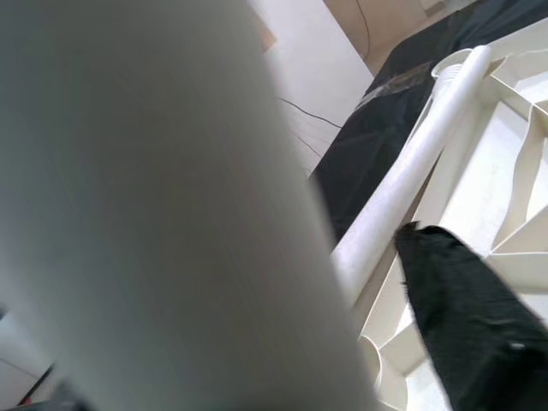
excess range of point (404, 262) relative to point (223, 64):
2.4 centimetres
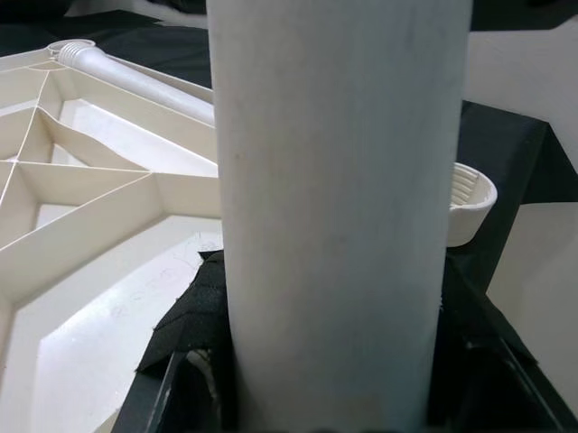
excess range of point (82, 333) relative to point (429, 396):
11.7 centimetres
